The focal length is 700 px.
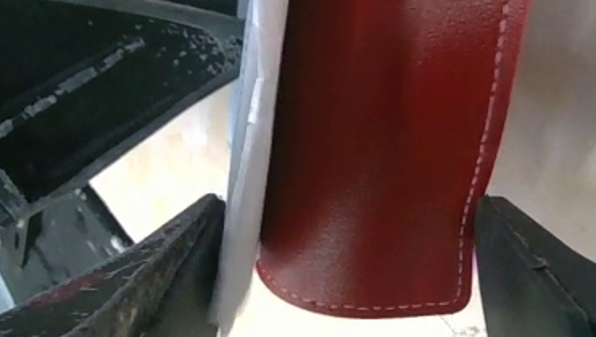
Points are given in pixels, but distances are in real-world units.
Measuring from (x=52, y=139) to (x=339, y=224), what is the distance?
3.80 inches

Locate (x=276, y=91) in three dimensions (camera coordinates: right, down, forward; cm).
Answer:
(-0.4, -1.5, 13.2)

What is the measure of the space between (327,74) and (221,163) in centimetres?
14.6

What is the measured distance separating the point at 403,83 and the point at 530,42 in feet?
0.166

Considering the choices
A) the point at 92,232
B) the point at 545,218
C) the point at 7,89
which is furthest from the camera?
the point at 92,232

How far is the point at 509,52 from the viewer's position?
4.91 inches

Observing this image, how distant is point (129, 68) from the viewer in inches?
7.81

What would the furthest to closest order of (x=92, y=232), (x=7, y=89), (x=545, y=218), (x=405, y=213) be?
(x=92, y=232), (x=7, y=89), (x=545, y=218), (x=405, y=213)

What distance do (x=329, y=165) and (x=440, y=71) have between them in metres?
0.028

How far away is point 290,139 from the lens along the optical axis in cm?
13.8

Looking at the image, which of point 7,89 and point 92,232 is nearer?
point 7,89

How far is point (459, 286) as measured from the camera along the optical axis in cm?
14.3

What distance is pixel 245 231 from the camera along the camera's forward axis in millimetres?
135

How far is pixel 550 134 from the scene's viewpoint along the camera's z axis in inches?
6.32

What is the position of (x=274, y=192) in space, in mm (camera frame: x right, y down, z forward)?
(-4, 5, 143)

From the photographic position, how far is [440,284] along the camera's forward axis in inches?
5.61

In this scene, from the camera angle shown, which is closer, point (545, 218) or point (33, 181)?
point (545, 218)

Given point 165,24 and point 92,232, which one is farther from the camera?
point 92,232

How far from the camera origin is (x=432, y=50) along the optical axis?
126 millimetres

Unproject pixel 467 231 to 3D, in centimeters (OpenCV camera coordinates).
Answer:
(3.4, 1.3, 13.9)

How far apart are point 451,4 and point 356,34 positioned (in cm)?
1.8

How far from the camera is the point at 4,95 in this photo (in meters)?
0.192
